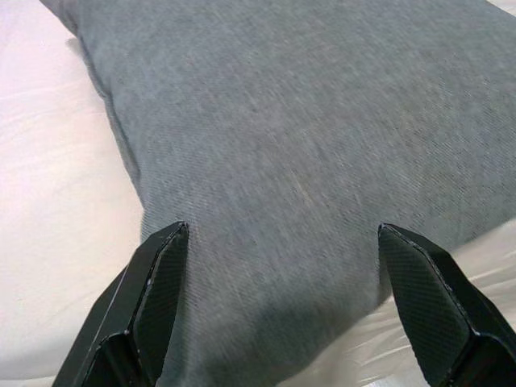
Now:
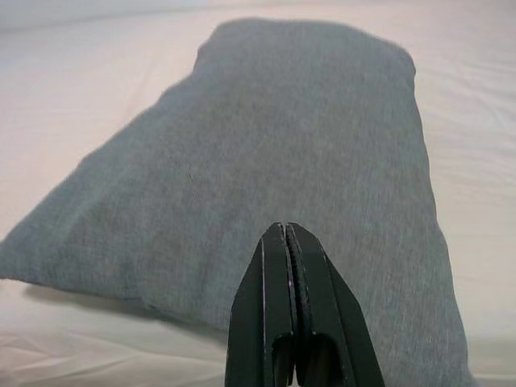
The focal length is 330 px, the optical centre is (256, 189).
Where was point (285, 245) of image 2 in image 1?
on the gripper
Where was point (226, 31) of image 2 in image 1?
out of view
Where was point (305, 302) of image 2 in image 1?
on the gripper
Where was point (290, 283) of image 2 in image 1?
on the gripper
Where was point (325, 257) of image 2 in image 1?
on the gripper
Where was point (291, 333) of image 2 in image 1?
on the gripper
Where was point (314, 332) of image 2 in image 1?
on the gripper
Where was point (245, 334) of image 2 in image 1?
on the gripper
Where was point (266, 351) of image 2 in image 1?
on the gripper
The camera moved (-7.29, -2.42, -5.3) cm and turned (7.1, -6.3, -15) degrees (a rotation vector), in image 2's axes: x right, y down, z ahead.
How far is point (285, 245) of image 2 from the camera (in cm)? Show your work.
Same point in image 1: it moves with the camera, so can't triangulate
Depth by eye: about 9.2 cm
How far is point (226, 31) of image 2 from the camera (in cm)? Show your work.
Same point in image 1: out of view, so can't triangulate
Depth by eye: about 36.7 cm
